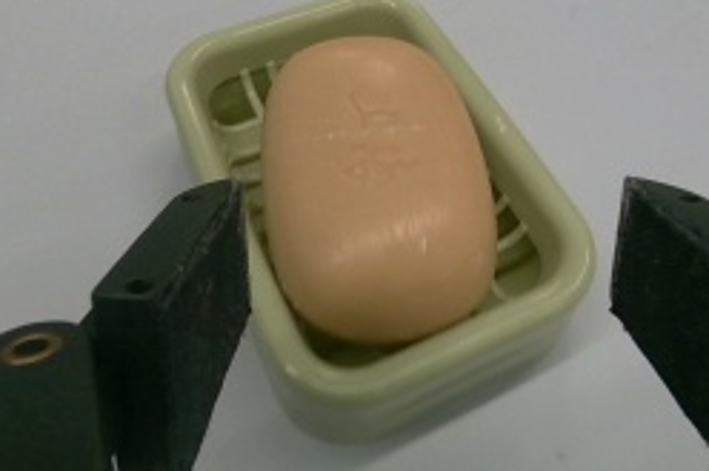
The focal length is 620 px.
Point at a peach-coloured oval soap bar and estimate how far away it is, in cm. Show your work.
Position in the image: (381, 224)
Endpoints: (264, 191), (490, 191)
Span in the image = 490 - 264 = 226 px
True span: about 5.5 cm
Distance = focal length * true span / span in the image = 620 * 5.5 / 226 = 15.1 cm
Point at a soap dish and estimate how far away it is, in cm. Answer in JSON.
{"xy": [355, 392], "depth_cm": 13.2}
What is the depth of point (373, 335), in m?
0.142
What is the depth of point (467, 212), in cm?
14.5
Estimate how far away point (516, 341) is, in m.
0.145
